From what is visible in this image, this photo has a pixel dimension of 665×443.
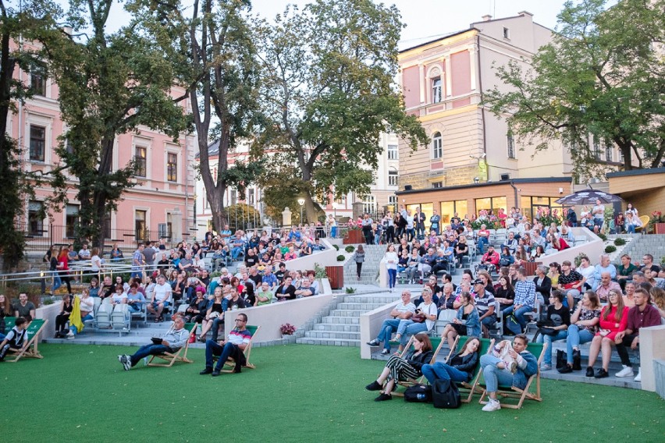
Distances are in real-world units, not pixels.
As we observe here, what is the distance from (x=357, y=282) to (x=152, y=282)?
24.7 feet

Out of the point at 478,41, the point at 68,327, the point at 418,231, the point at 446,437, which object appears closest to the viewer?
the point at 446,437

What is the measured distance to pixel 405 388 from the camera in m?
9.40

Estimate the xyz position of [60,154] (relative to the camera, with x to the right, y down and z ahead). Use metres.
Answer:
(-11.40, -2.83, 26.80)

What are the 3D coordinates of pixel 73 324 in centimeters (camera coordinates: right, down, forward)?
(-704, 281, 1741)

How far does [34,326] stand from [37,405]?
6201 mm

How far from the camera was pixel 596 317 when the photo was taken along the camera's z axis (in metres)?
10.2

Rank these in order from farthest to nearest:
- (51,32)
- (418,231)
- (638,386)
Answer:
1. (418,231)
2. (51,32)
3. (638,386)

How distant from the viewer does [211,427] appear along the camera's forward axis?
7.62 meters

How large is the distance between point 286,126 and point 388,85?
643cm

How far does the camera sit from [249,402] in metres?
9.01

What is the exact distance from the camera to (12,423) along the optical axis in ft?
26.6

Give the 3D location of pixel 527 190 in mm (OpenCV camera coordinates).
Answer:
(10391, -1645, 34125)

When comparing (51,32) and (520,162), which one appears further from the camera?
(520,162)

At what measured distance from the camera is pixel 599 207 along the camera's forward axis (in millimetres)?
25359

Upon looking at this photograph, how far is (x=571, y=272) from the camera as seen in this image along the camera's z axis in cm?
1427

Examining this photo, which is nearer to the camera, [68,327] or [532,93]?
[68,327]

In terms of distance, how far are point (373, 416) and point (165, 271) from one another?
1649 centimetres

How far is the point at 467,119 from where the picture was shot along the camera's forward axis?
140ft

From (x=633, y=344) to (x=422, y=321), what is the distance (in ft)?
13.9

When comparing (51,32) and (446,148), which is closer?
(51,32)

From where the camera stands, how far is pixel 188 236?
41344 mm

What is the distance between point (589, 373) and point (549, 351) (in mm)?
1044
